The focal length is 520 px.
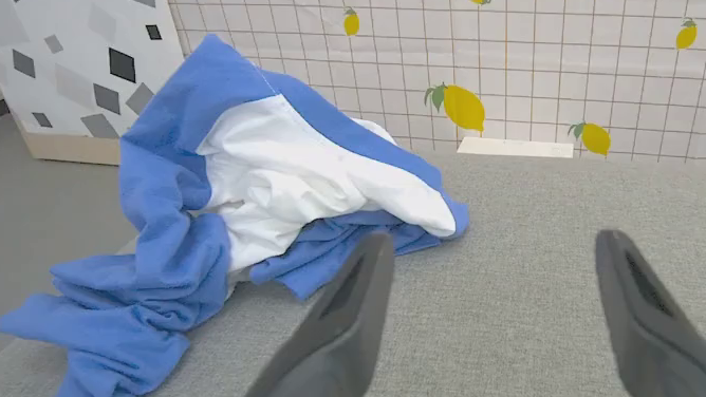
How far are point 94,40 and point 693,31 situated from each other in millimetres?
1160

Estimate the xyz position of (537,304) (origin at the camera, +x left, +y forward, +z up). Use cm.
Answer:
(-10.6, 28.5, -6.2)

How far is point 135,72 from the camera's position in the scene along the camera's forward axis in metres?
1.21

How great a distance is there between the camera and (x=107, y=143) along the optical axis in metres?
1.35

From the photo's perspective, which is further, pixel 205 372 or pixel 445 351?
pixel 205 372

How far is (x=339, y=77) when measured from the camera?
1039 mm

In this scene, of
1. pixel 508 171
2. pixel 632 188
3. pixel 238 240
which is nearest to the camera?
pixel 238 240

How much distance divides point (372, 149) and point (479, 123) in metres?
0.70

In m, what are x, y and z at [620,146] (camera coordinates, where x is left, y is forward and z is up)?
(-0.491, 0.884, 0.101)

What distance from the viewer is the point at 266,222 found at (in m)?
0.32

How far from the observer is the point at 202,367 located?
0.30m

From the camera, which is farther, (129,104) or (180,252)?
(129,104)

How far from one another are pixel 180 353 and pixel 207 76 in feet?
0.49

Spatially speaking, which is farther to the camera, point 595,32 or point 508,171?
point 595,32

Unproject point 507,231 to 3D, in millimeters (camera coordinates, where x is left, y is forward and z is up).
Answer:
(-108, 353, -23)

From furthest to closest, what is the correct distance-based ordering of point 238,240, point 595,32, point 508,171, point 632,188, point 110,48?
1. point 110,48
2. point 595,32
3. point 508,171
4. point 632,188
5. point 238,240

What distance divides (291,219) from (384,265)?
208 millimetres

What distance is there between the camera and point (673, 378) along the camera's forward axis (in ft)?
0.21

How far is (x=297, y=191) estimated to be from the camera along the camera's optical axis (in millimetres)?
299

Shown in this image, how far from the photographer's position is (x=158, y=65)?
1.18 meters

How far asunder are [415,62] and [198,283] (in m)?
0.75

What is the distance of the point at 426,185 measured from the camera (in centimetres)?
33.5

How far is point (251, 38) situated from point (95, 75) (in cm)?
40.3
